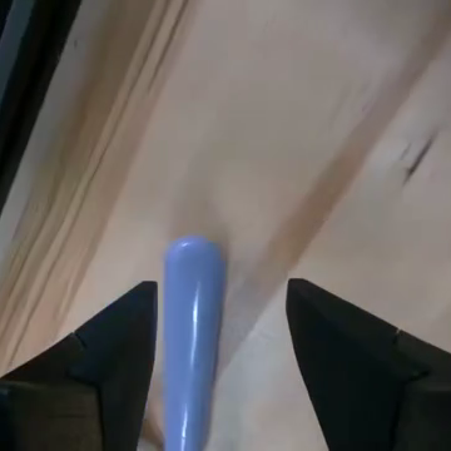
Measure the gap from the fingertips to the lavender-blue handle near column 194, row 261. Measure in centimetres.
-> 1.5 cm
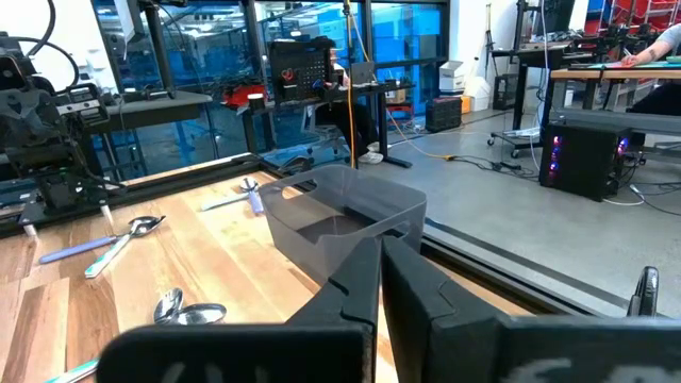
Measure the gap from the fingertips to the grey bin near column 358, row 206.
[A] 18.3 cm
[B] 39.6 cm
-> B
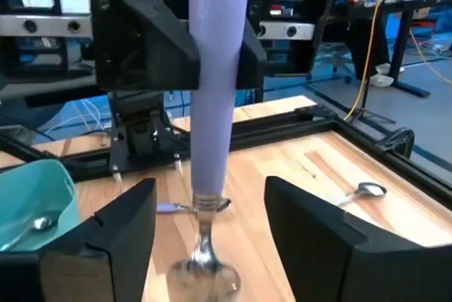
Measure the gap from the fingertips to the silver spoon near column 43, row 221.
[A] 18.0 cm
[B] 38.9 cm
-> B
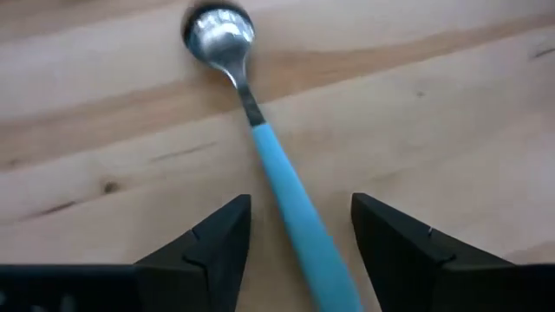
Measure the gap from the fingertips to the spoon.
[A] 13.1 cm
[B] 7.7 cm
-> B
